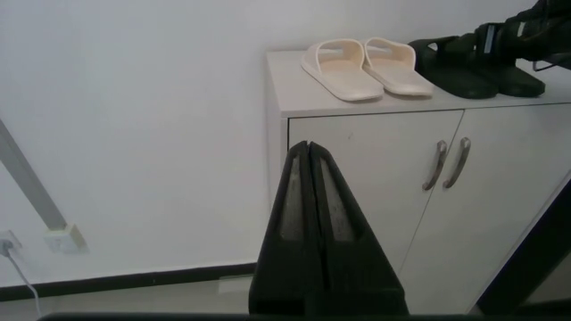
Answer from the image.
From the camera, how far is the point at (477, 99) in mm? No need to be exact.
429 millimeters
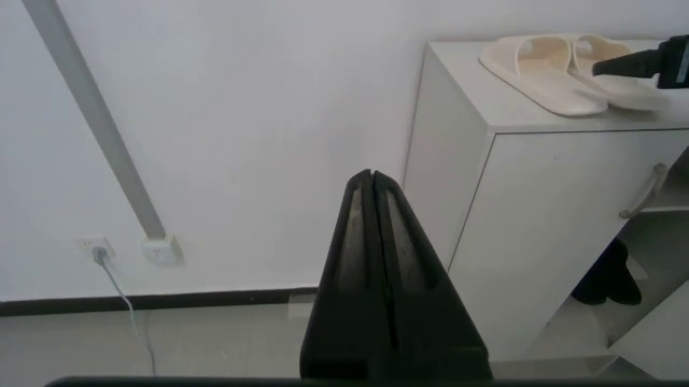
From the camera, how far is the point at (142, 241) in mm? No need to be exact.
863 millimeters
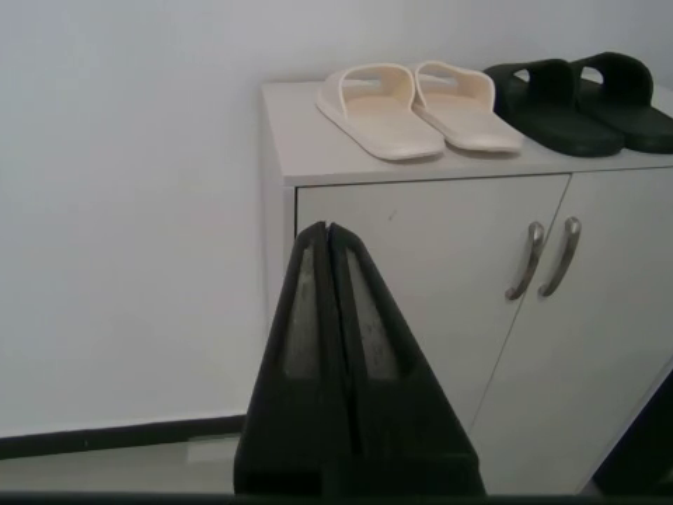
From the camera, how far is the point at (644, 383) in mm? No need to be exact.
707 millimeters
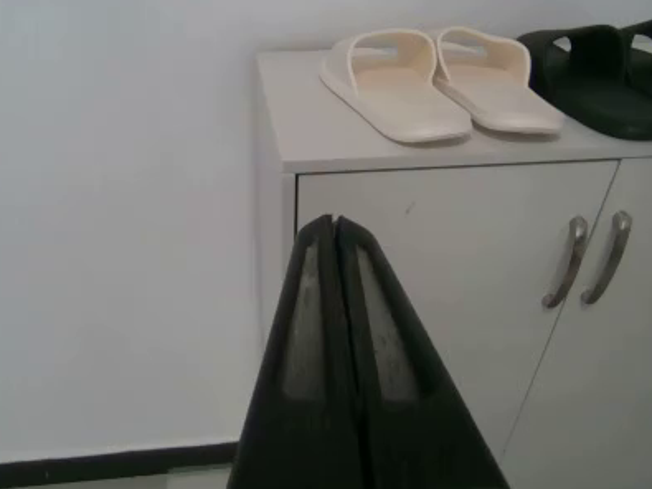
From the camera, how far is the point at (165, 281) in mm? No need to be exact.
787 millimeters
